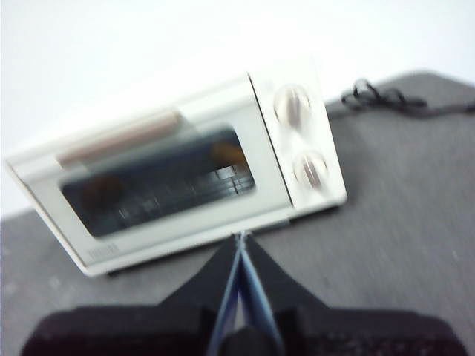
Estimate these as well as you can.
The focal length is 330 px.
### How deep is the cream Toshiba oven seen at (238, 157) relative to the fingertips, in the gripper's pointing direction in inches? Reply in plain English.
9.6 inches more.

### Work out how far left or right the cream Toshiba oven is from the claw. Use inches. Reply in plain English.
For the cream Toshiba oven: 0.2 inches to the left.

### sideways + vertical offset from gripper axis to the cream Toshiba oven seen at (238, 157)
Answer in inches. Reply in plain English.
In gripper coordinates, pointing the fingers straight at the cream Toshiba oven seen at (238, 157) calls for a shift of 0.2 inches to the left and 1.7 inches down.

